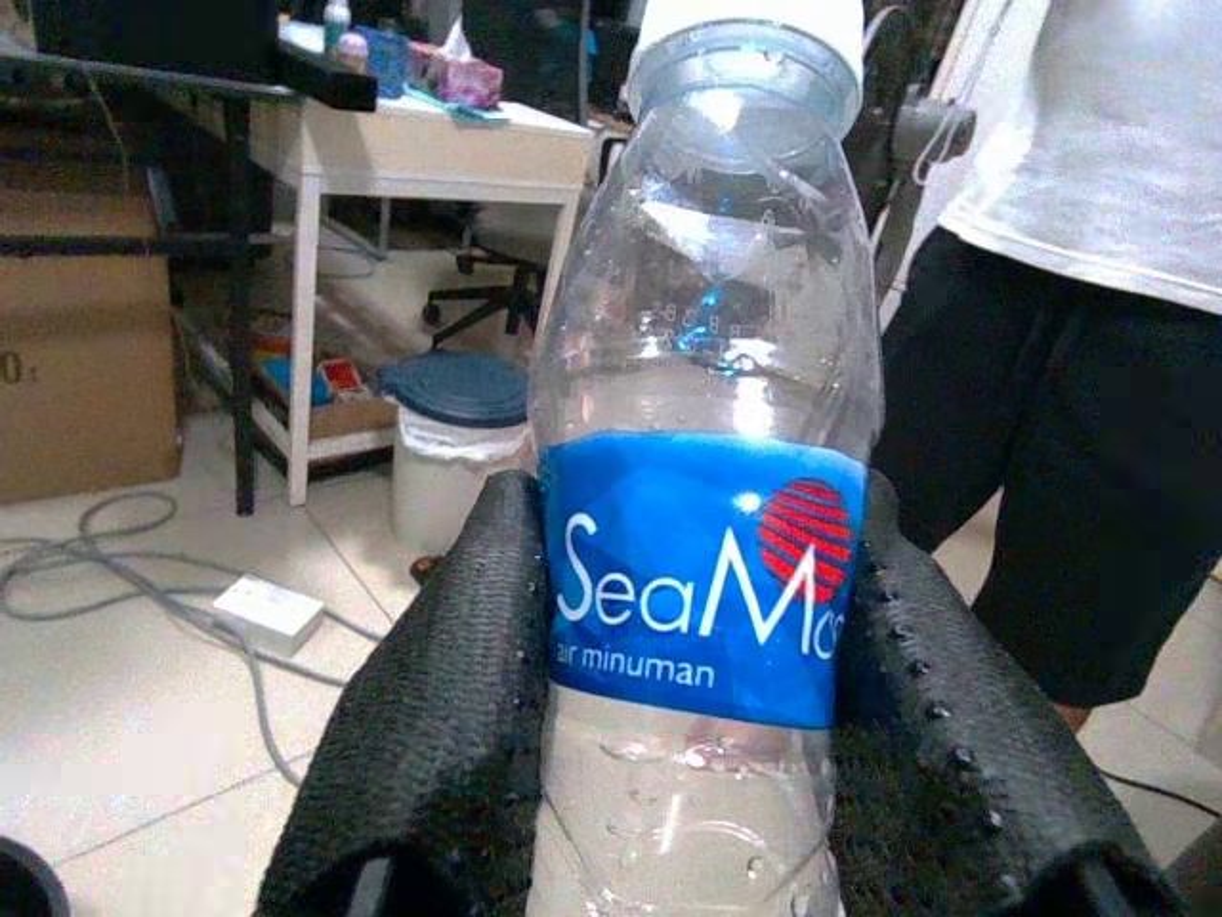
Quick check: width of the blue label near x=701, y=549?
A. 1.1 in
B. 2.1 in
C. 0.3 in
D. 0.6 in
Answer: A
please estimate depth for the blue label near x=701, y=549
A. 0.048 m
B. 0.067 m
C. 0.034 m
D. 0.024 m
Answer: B
